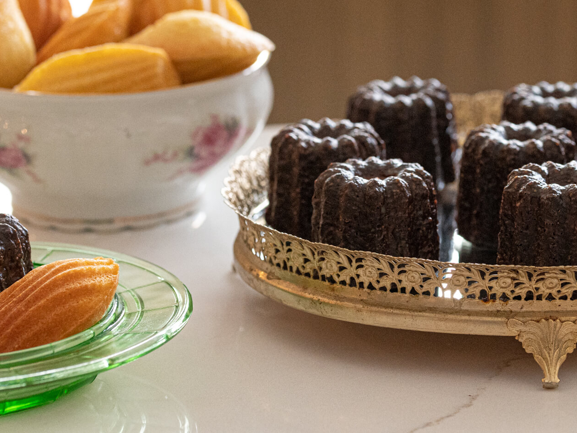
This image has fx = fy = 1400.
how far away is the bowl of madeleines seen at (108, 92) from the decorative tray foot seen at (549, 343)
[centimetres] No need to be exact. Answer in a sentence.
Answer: It comes to 27 cm.
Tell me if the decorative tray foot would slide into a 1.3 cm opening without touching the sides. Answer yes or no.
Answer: No.
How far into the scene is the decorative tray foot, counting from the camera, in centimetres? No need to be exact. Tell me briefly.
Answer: Approximately 55 cm.
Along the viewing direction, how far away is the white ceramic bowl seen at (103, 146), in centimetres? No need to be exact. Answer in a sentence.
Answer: Its depth is about 69 cm.
